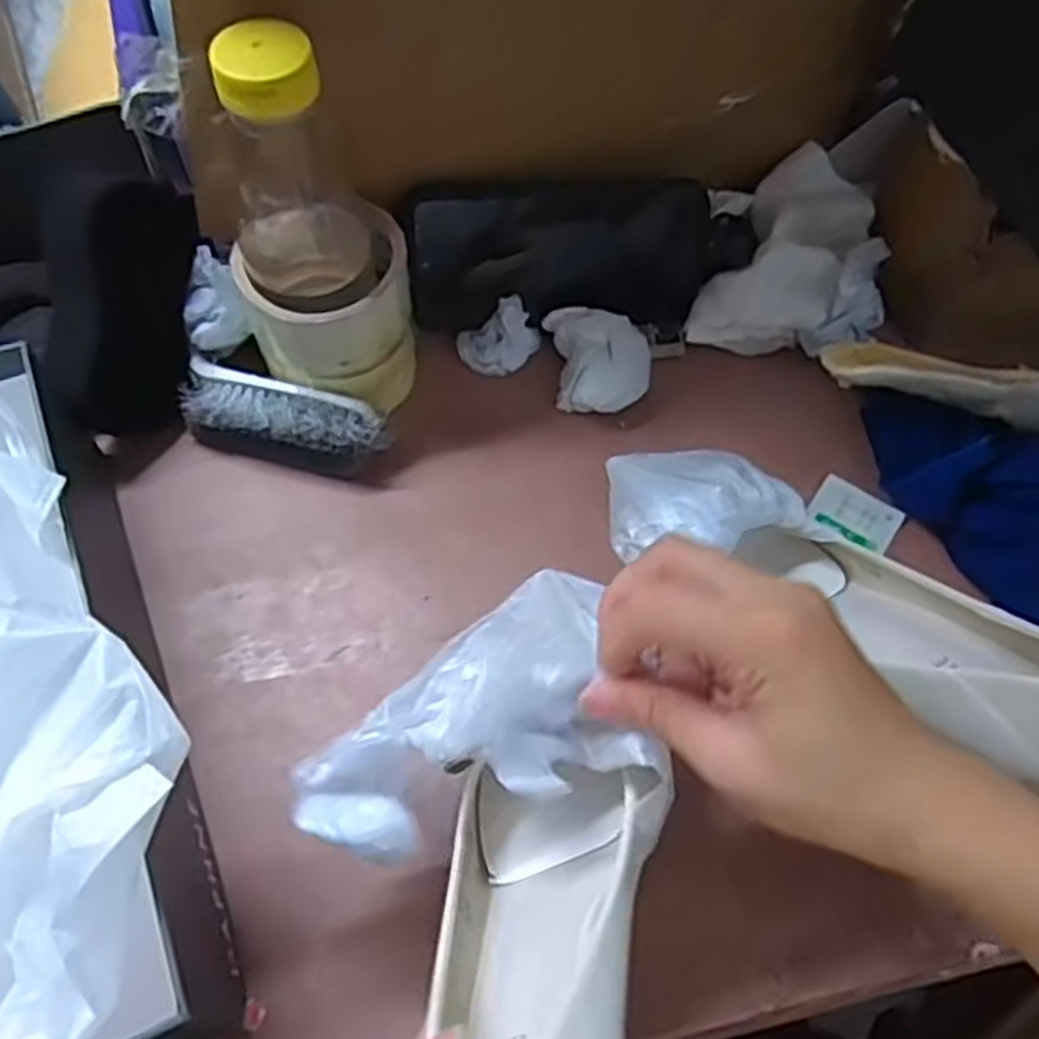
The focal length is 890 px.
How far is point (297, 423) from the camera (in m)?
0.457
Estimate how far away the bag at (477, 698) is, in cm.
32.9
